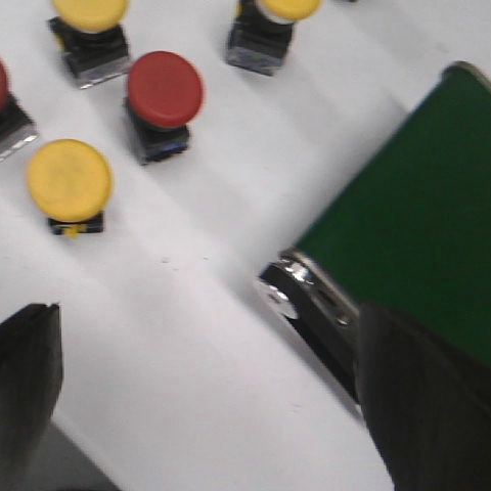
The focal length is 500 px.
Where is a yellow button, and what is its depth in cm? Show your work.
Pixel: (70, 176)
Endpoints: (38, 150), (99, 211)
Size in pixels = sqrt((99 - 38)**2 + (211 - 150)**2) = 86 px
Real size ~ 3.8 cm
Depth = focal length * real size / size in pixels = 500 * 3.8 / 86 = 22.1 cm
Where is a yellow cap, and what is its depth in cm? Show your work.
Pixel: (81, 17)
Endpoints: (59, 15), (123, 15)
Size in pixels = 123 - 59 = 64 px
Real size ~ 3.0 cm
Depth = focal length * real size / size in pixels = 500 * 3.0 / 64 = 23.4 cm
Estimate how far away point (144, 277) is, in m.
0.301
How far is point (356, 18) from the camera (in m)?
0.360
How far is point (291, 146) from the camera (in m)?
0.334
